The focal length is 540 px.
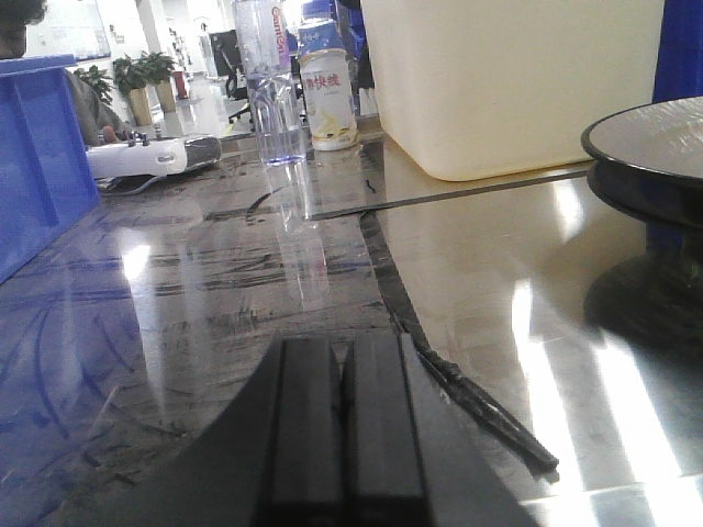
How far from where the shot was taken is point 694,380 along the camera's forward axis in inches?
9.08

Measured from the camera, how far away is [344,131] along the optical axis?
73.4 cm

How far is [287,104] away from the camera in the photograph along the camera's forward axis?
0.694m

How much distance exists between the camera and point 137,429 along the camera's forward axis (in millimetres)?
254

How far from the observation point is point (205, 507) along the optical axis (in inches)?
2.52

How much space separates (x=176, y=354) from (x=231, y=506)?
0.854ft

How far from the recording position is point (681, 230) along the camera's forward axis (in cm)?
25.9

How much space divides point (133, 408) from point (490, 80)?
0.386 metres

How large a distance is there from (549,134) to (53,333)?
43.8 cm

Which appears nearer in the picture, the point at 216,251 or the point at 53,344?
the point at 53,344

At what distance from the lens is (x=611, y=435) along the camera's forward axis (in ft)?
0.687

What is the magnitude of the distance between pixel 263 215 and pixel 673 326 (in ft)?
1.161

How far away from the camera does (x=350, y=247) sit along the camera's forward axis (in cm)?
41.9

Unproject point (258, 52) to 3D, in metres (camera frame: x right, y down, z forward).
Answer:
(-0.094, -0.229, 0.667)

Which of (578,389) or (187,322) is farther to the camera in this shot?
(187,322)

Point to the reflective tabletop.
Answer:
[461,275]

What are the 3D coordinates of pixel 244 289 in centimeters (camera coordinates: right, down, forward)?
(-6.3, 3.5, 37.6)
